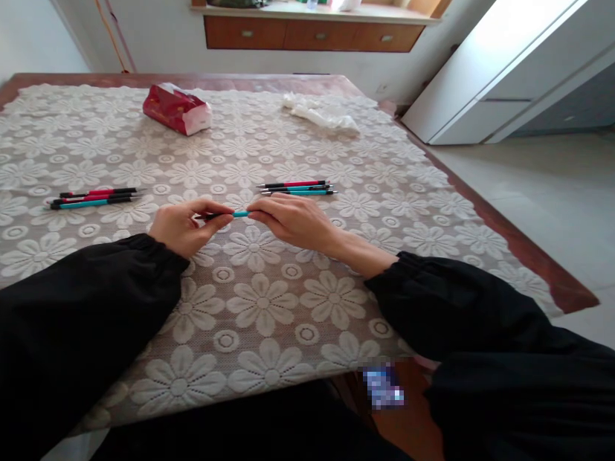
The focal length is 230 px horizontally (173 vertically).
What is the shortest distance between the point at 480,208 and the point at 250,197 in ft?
1.428

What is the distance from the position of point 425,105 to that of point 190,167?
2.165 metres

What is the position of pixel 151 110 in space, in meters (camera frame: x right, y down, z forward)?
(-0.325, -0.334, 0.417)

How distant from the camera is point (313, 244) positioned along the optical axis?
12.28 inches

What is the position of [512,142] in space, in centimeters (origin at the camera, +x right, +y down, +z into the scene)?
(162.9, -95.6, 225.5)

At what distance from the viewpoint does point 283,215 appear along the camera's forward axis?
29.1cm

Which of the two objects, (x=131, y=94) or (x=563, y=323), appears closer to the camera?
(x=563, y=323)

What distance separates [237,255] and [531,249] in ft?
1.602

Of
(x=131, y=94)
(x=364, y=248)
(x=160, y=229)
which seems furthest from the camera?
(x=131, y=94)

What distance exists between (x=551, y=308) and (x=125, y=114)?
88.9 centimetres

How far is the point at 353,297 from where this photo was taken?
334mm

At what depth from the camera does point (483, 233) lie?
467 millimetres

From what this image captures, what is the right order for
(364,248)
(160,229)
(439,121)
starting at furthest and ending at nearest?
(439,121)
(364,248)
(160,229)

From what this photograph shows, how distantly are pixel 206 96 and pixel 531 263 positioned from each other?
2.648ft

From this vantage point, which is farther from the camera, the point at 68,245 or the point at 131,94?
the point at 131,94

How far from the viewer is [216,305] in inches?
10.80

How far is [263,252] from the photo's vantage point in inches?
13.14

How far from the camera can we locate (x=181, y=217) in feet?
0.813

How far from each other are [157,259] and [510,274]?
50.8cm

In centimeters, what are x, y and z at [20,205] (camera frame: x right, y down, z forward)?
(-42.9, -4.8, 26.2)

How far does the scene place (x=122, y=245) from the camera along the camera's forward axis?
22.5 centimetres

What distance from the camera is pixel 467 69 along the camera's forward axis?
163.1cm

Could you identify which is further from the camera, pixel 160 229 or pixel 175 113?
pixel 175 113
